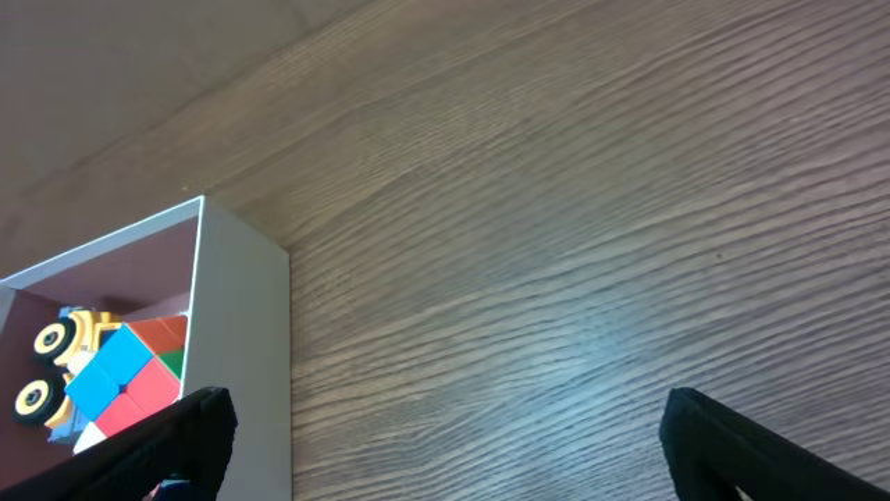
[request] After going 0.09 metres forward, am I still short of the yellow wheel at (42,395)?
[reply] Yes.
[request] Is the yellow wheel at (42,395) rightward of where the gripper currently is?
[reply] No.
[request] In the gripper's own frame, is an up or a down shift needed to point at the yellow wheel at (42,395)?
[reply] Down.
